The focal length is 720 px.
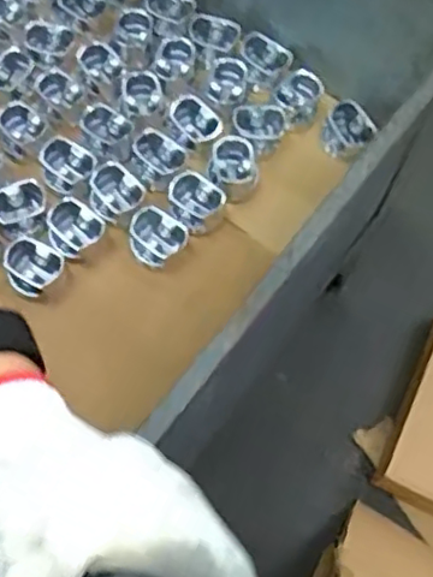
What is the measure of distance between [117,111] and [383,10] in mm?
367

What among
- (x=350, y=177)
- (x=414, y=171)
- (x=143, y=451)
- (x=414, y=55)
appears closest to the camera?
(x=143, y=451)

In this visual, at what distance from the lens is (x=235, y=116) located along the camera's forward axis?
1.022 metres

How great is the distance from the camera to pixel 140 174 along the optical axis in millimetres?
986

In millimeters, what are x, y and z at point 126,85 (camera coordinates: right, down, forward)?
(-128, -286, 1046)

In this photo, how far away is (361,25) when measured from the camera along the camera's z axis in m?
0.943

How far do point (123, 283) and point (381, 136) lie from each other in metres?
0.414

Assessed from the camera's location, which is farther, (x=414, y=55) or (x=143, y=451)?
(x=414, y=55)

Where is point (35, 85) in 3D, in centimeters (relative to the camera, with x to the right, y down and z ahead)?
(-25.8, -28.7, 104.4)

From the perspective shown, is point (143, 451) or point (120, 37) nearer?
point (143, 451)

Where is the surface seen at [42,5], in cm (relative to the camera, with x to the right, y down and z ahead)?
(-26.4, -42.6, 111.8)

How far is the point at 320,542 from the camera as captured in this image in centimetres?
116.5

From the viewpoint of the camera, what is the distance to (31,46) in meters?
1.083

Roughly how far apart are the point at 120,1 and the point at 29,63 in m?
0.166

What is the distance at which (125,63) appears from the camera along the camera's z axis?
3.500 feet

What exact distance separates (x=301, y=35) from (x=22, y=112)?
0.401 meters

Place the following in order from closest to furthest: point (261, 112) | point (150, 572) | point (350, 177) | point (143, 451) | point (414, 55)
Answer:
point (150, 572), point (143, 451), point (350, 177), point (414, 55), point (261, 112)

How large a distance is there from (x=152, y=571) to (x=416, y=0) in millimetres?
785

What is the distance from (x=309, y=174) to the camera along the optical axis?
3.370 ft

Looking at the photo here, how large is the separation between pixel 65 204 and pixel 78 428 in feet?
2.269

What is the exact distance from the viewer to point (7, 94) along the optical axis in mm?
1033

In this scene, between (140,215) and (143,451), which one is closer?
(143,451)

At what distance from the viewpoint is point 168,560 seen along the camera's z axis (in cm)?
25.2
